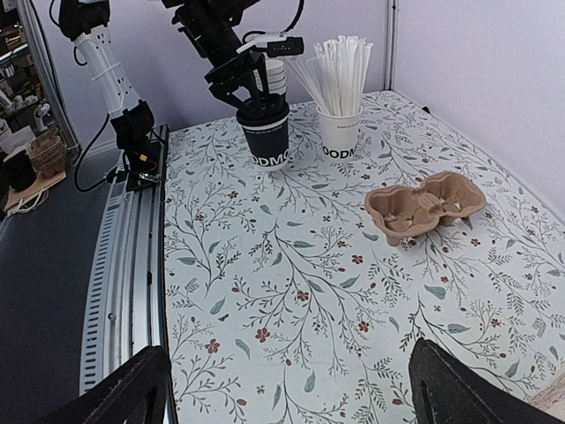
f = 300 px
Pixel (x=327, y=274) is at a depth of 400 mm.
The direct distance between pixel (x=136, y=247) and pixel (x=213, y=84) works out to 292 mm.
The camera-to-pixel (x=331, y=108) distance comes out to 538 mm.
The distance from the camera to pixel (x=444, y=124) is 702 mm.
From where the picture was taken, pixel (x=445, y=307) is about 339 mm away.
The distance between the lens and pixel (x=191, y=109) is 817 mm.
